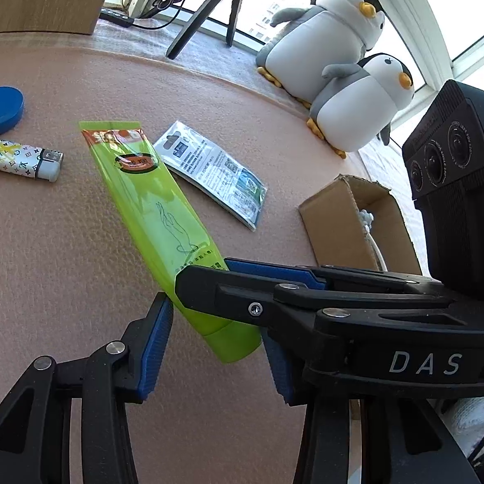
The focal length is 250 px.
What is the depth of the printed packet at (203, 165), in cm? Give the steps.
True size ≈ 10.7 cm
Opposite edges: (162, 135), (261, 207)
Apparent size = √((261 - 162)² + (207 - 135)²) = 122 px
Depth = focal length × true size / apparent size = 250 × 10.7 / 122 = 21.9 cm
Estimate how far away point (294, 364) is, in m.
0.069
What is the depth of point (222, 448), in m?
0.123
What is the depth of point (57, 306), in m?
0.116
